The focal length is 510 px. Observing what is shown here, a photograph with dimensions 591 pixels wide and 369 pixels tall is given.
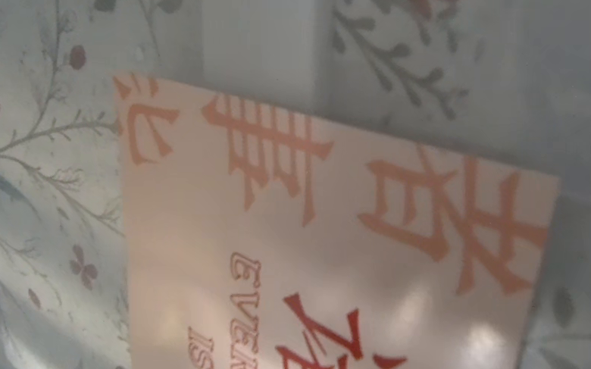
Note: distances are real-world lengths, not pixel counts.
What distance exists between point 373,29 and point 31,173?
12.9 cm

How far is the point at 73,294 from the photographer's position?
177 millimetres

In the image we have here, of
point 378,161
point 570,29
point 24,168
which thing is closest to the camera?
point 570,29

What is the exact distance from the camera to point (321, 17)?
0.094 m

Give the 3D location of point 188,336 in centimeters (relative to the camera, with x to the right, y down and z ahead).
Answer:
(-2.7, 3.7, 13.7)

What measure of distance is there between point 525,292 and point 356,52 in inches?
1.91

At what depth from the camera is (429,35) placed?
83 millimetres

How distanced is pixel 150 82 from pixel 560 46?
89 mm

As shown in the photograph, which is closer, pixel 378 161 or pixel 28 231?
pixel 378 161

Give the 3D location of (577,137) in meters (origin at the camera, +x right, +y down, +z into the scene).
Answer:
(0.042, -0.007, 0.072)

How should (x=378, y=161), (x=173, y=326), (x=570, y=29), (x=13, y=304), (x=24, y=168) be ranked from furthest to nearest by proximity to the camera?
(x=13, y=304), (x=24, y=168), (x=173, y=326), (x=378, y=161), (x=570, y=29)

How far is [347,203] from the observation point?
0.098 m

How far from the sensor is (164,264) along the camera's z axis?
13.6cm

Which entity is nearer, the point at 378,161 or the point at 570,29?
the point at 570,29

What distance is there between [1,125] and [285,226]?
4.57 inches

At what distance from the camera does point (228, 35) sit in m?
0.109

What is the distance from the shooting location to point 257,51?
0.105 meters

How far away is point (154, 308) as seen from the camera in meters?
0.143

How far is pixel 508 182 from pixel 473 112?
12mm

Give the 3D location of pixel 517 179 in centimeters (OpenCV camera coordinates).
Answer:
(3.6, -0.1, 7.8)

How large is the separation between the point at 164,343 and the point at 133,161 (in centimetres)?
4.8

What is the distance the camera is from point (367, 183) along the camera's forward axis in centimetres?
9.5

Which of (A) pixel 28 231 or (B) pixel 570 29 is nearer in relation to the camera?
(B) pixel 570 29
